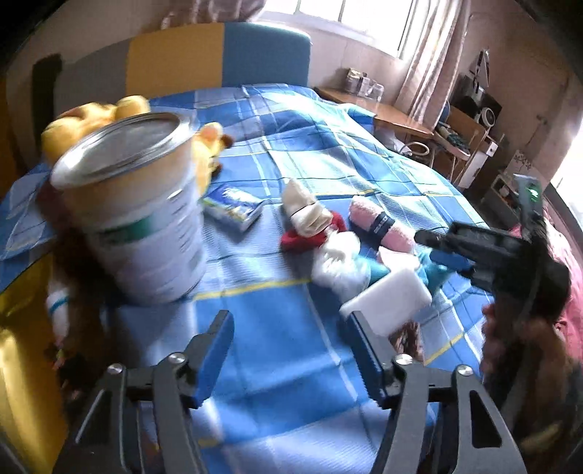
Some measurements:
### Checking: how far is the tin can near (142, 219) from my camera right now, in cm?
13.0 centimeters

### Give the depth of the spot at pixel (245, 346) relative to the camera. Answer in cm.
20.4 centimeters

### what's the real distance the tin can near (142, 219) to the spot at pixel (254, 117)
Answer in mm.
485 millimeters

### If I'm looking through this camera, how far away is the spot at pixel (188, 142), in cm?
13.3 centimeters

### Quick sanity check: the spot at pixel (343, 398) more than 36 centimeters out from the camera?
no

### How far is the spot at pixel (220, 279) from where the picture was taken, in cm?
24.5 centimeters

